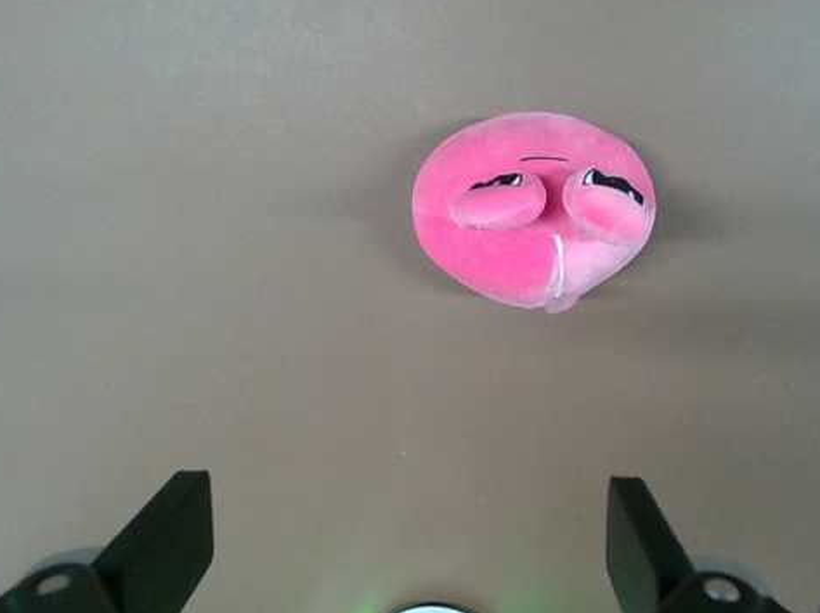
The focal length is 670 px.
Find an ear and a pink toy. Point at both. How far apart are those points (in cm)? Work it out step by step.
Ear: pixel (494, 205), depth: about 41.8 cm
Pink toy: pixel (534, 205), depth: about 41.7 cm
Gap in the image plane: about 2.5 cm
Depth gap = 41.8 - 41.7 = 0.1 cm
Distance = sqrt(gap in the image plane^2 + depth gap^2) = sqrt(2.5^2 + 0.1^2) = 2.5 cm
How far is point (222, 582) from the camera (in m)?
0.710
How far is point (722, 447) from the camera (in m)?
0.631
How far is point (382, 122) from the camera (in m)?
0.588
